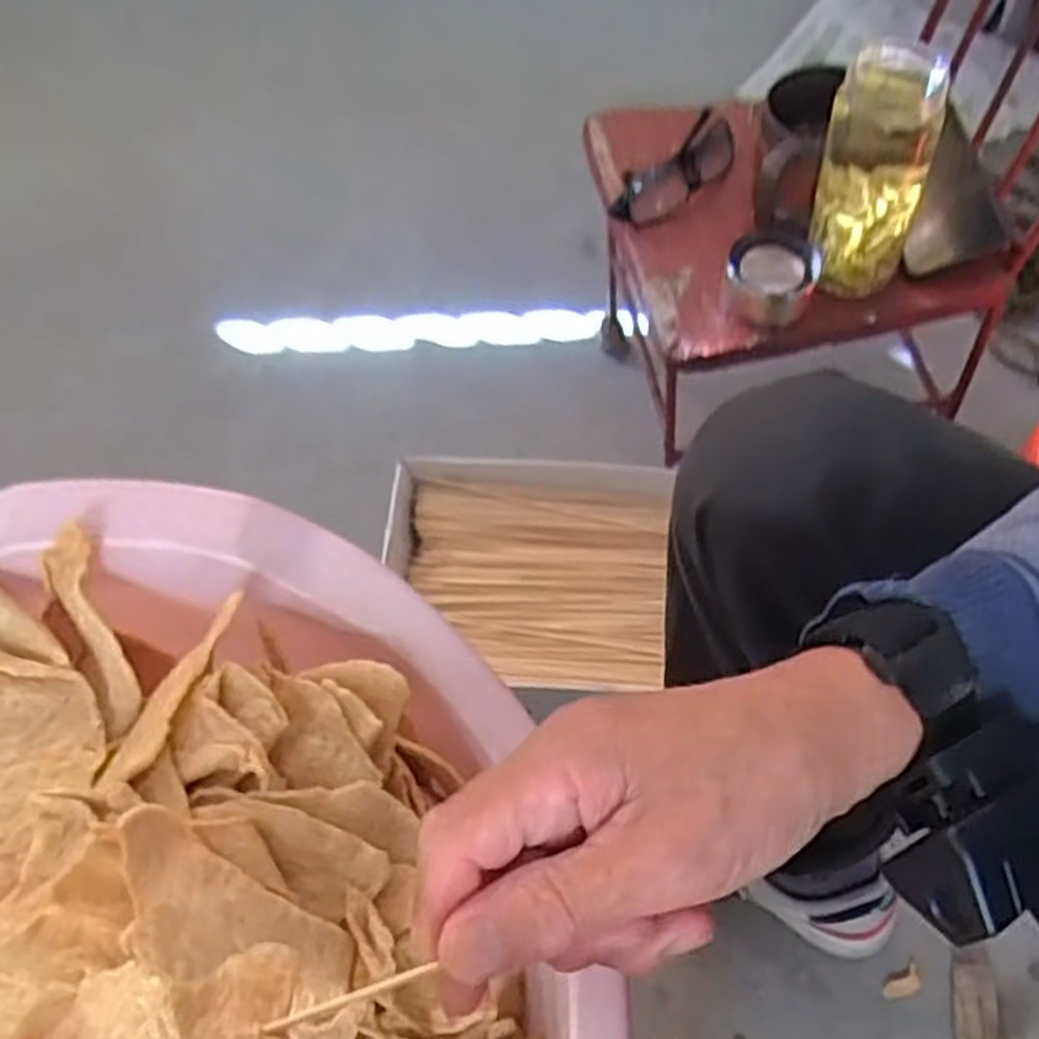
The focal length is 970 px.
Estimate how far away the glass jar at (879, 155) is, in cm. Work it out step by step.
Opposite edges: (903, 44), (846, 299)
Actual span ≈ 18.5 cm
Span in pixels = √((903 - 846)² + (299 - 44)²) = 261 px
Depth = focal length × actual span / span in pixels = 970 × 18.5 / 261 = 68.8 cm
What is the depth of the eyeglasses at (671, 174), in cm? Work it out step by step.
Opposite edges: (612, 219), (729, 122)
Actual span ≈ 11.9 cm
Span in pixels = √((729 - 612)² + (219 - 122)²) = 152 px
Depth = focal length × actual span / span in pixels = 970 × 11.9 / 152 = 75.9 cm
